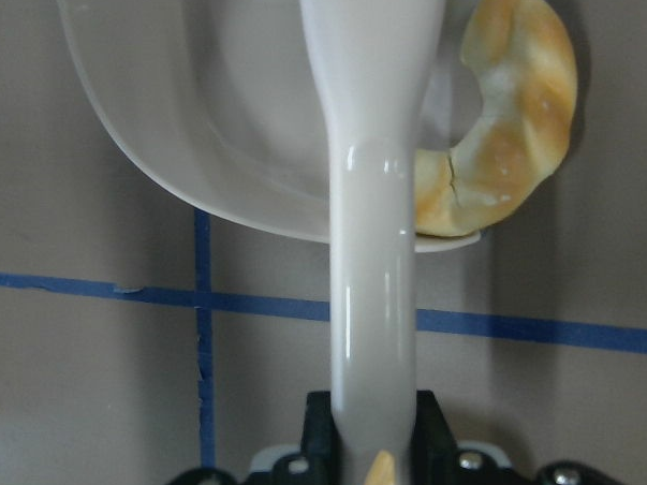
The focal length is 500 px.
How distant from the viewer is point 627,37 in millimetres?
181

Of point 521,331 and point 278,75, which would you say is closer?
point 521,331

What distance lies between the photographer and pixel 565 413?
205mm

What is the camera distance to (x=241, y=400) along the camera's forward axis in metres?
0.270

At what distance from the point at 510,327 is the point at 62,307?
0.884 feet

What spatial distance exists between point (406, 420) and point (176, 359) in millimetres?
187

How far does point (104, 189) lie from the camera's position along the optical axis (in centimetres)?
29.4

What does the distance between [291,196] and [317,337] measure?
7.1 centimetres

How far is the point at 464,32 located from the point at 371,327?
0.439 ft

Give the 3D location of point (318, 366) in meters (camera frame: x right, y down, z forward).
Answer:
(-0.003, 0.062, 0.249)

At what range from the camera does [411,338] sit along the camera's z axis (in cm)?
13.5

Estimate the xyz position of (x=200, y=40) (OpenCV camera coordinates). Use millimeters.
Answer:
(-61, -101, 247)

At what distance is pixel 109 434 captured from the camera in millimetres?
316

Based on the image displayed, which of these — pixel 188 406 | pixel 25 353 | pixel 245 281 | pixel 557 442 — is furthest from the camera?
pixel 25 353

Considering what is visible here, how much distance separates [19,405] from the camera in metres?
0.350

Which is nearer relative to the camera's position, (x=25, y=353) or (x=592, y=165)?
(x=592, y=165)

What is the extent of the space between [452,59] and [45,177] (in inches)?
10.00

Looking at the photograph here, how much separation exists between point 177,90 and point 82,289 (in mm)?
144

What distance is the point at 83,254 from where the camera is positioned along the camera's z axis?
307mm

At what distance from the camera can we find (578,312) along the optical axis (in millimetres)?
198

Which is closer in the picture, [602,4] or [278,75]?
[602,4]

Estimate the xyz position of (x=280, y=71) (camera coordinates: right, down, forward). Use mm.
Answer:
(-20, -81, 234)

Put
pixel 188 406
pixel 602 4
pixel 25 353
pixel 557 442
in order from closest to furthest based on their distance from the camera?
pixel 602 4
pixel 557 442
pixel 188 406
pixel 25 353
